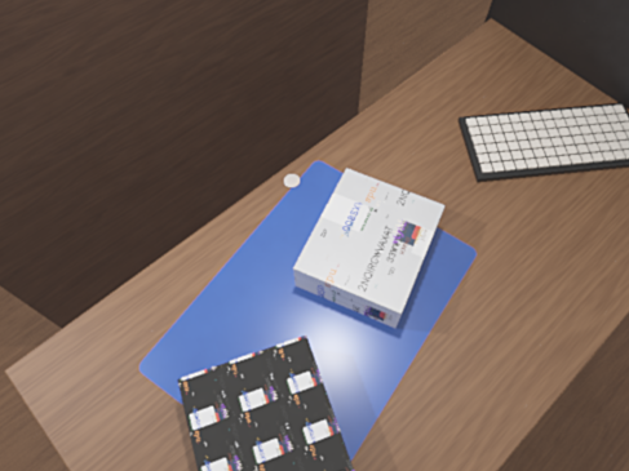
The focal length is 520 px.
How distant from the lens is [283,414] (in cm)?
60.7

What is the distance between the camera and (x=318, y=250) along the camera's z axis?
706 mm

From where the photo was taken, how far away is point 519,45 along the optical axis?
0.977 m

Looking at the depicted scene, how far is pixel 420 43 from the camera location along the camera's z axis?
200.7 cm

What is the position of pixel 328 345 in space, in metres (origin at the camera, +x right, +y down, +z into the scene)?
(0.020, 0.151, 0.707)

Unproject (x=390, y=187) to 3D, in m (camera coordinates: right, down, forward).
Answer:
(0.112, -0.070, 0.753)

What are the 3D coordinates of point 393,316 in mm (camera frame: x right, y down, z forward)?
(105, 108, 683)

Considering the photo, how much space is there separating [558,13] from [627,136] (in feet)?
0.814

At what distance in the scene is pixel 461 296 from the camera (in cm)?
73.9

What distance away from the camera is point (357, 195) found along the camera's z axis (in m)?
0.747

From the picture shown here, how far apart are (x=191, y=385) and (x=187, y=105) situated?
2.209ft

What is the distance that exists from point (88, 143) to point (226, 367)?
58.6 centimetres

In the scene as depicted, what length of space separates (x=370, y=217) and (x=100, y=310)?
0.401 metres

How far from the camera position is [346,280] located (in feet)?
2.247

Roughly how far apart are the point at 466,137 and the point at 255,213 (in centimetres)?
37.5

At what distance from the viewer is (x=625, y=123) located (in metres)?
0.865

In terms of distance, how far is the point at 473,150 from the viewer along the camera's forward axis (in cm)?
84.4
